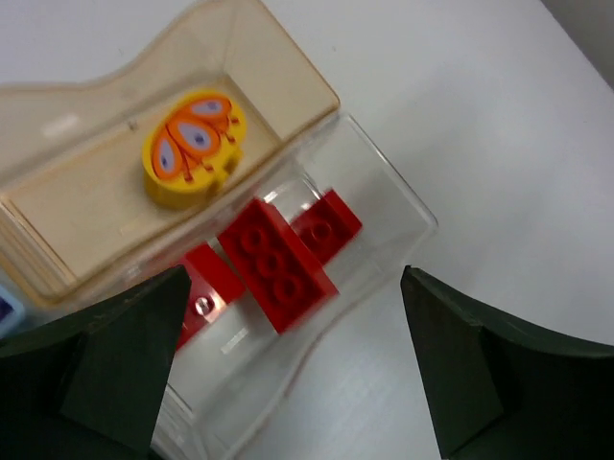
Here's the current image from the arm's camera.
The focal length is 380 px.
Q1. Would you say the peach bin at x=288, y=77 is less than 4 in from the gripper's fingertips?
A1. No

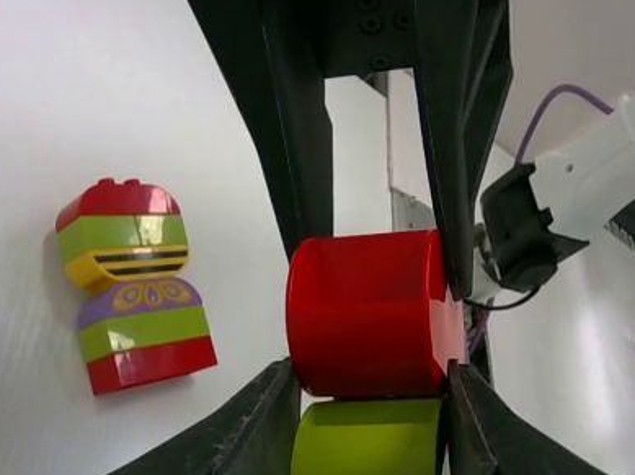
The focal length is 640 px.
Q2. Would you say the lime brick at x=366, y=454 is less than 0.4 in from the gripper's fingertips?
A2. No

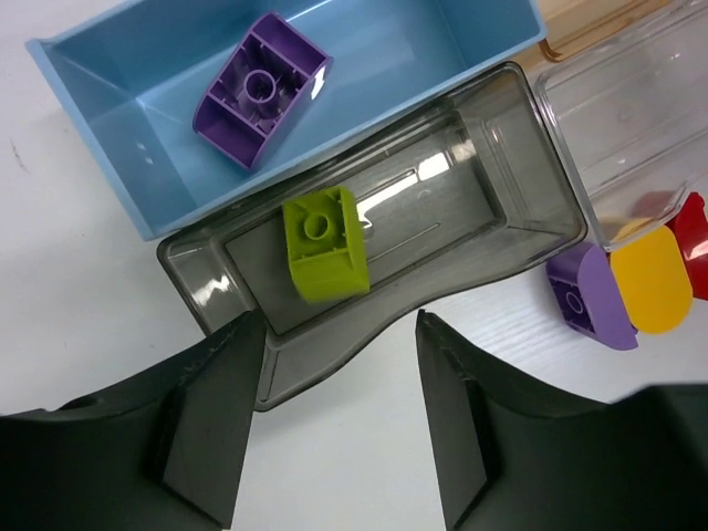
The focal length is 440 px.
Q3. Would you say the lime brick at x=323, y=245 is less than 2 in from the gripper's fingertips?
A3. No

